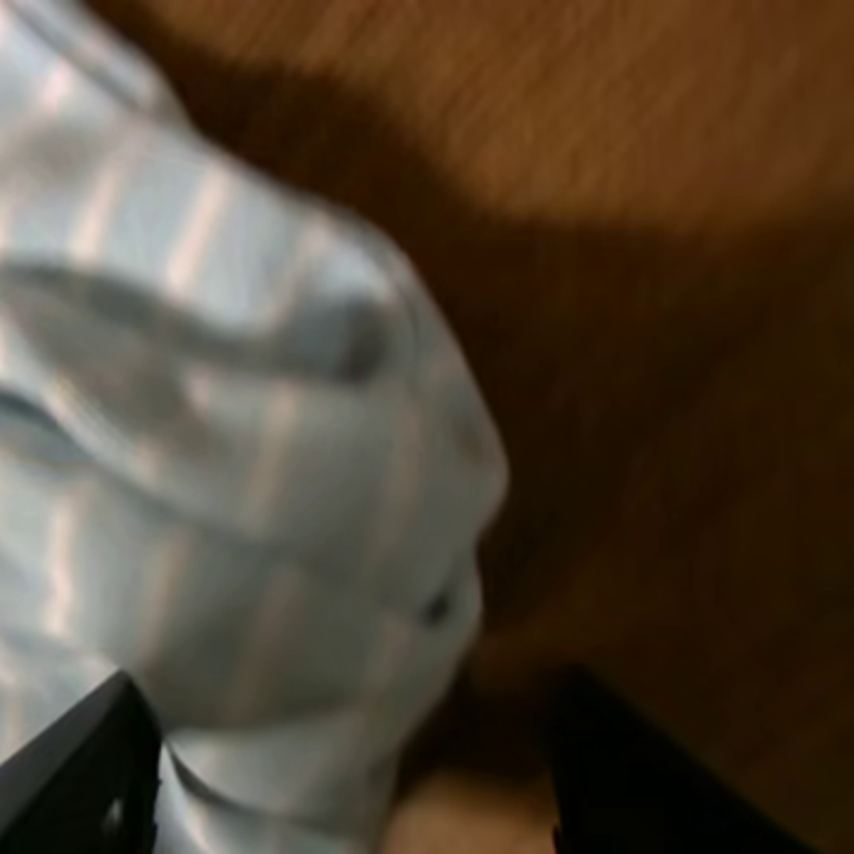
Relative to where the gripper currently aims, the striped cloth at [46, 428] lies 1.4in to the left and 1.3in up.
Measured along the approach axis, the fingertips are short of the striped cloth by 0.4in.
